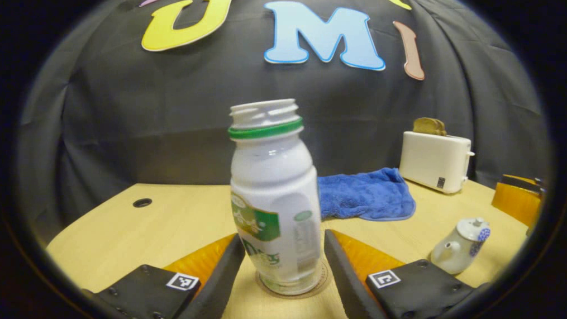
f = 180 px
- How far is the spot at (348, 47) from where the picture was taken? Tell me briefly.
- 43.5 centimeters, roughly.
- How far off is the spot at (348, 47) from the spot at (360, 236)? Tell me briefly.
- Best guess: 57.5 centimeters.
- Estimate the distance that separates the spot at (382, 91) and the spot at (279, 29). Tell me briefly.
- That's roughly 38.8 centimeters.
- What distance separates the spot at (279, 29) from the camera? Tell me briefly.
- I'd say 39.8 centimeters.
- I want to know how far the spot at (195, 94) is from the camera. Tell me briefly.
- 41.5 centimeters, roughly.
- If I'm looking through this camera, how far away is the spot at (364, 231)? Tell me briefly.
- It's about 26.3 centimeters away.
